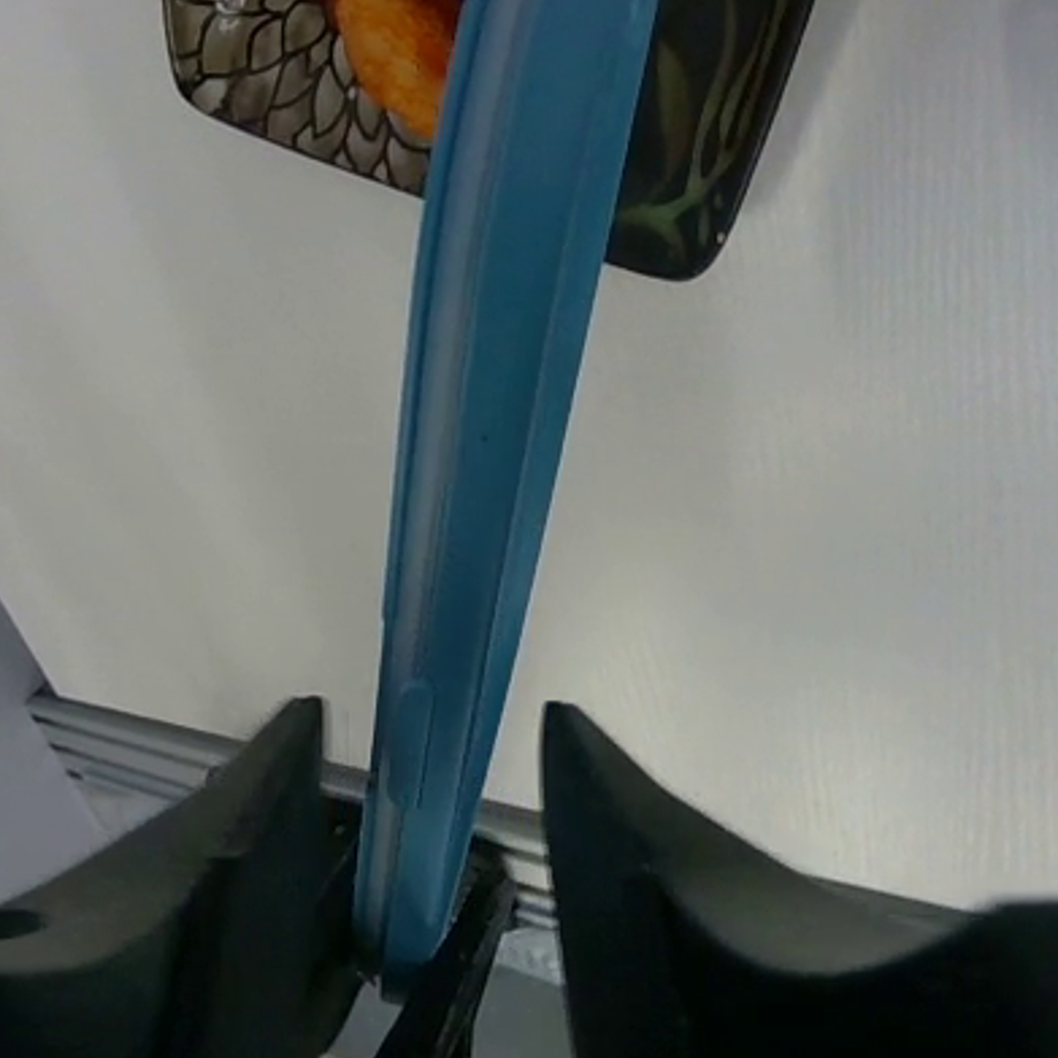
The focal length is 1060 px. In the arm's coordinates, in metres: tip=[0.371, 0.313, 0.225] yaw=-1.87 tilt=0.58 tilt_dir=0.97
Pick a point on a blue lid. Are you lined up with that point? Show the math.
Blue lid: pixel (556, 28)
Where the gripper would land: (431, 720)
Gap right in the picture ≈ 0.012 m
Gap up in the picture ≈ 0.090 m
Picture right, in the arm's axes = (cos(yaw), sin(yaw)) = (cos(-1.87), sin(-1.87)) = (-0.295, -0.956)
Picture up, in the arm's axes = (-sin(yaw), cos(yaw)) = (0.956, -0.295)
Move = gap right × picture right + gap up × picture up = 0.012 × (-0.295, -0.956) + 0.090 × (0.956, -0.295) = (0.082, -0.038) m
Goal = tip + move = (0.371, 0.313) + (0.082, -0.038) = (0.453, 0.275) m
Distance to move = √(0.082² + (-0.038)²) = 0.090 m
Lined up (within 0.02 m)? 0.090 ≥ 0.02, so no
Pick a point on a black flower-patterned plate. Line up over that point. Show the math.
Black flower-patterned plate: pixel (261, 63)
Where the gripper would land: (431, 720)
Gap right in the picture ≈ -0.183 m
Gap up in the picture ≈ 0.021 m
Picture right, in the arm's axes = (cos(yaw), sin(yaw)) = (cos(-1.87), sin(-1.87)) = (-0.295, -0.956)
Picture up, in the arm's axes = (-sin(yaw), cos(yaw)) = (0.956, -0.295)
Move = gap right × picture right + gap up × picture up = -0.183 × (-0.295, -0.956) + 0.021 × (0.956, -0.295) = (0.074, 0.169) m
Goal = tip + move = (0.371, 0.313) + (0.074, 0.169) = (0.445, 0.482) m
Distance to move = √(0.074² + 0.169²) = 0.184 m
Lined up before the move (within 0.02 m)? 0.184 ≥ 0.02, so no
